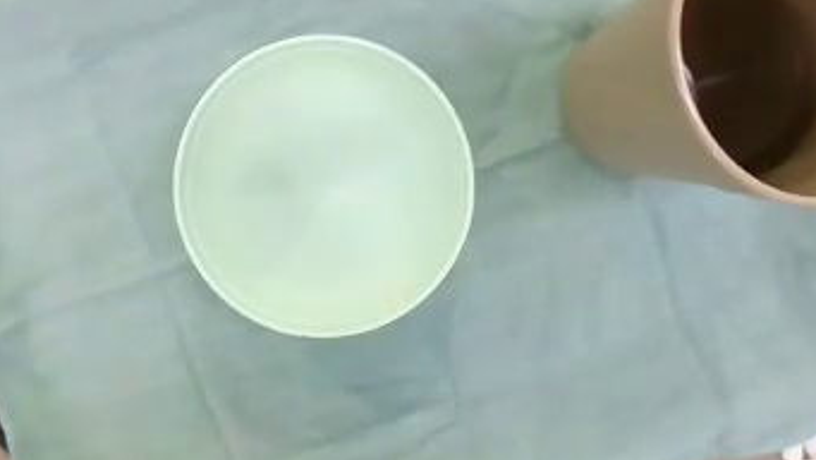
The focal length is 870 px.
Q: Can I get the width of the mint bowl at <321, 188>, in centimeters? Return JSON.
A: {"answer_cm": 11.6}
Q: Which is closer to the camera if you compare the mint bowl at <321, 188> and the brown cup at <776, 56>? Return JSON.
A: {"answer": "brown cup"}
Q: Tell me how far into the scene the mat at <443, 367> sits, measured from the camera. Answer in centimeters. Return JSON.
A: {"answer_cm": 38.6}
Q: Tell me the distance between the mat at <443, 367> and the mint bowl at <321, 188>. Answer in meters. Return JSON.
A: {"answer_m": 0.097}
